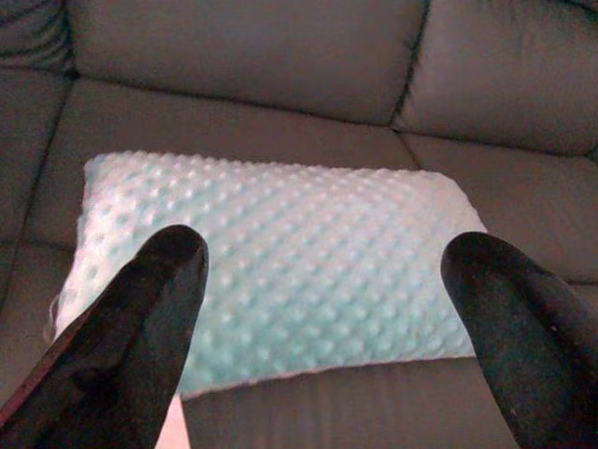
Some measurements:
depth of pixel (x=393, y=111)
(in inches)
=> I'd say 27.0 in.
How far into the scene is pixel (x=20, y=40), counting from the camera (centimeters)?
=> 47.7 cm, roughly.
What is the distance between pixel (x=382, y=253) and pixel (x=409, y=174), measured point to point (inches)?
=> Just about 5.6 in.
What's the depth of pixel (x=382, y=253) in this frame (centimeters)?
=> 33.9 cm from the camera.
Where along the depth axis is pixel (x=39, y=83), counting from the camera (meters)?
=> I'd estimate 0.491 m.
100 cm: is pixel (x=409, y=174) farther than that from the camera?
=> No.
